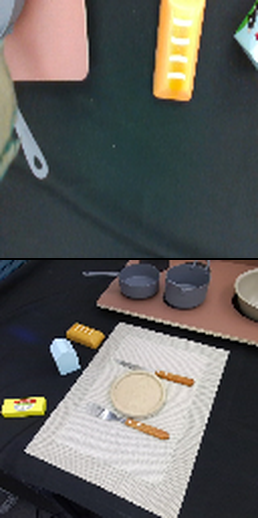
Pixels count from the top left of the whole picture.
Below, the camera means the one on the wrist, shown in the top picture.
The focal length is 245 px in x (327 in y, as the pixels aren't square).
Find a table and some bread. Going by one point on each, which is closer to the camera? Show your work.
Table: at (132, 172), depth ~ 36.2 cm
Bread: at (180, 51), depth ~ 28.6 cm
Comparison: 28.6 < 36.2
Answer: bread
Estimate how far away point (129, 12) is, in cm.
29.5
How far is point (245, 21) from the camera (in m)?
0.295
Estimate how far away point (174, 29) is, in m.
0.278
